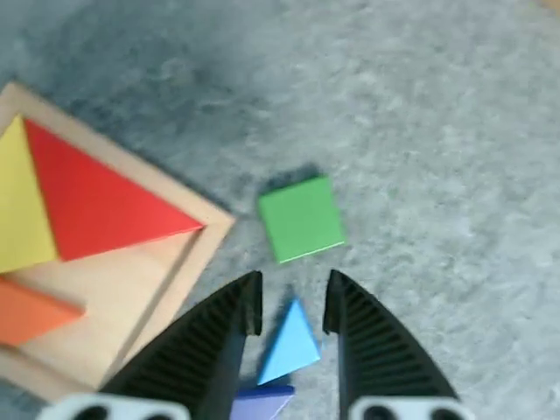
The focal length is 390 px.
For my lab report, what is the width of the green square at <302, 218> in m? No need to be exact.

0.04 metres

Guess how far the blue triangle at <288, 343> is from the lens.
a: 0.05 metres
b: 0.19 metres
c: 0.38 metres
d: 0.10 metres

b

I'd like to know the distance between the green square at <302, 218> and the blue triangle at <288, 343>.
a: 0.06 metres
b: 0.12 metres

a

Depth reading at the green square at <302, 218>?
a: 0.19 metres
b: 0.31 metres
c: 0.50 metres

a

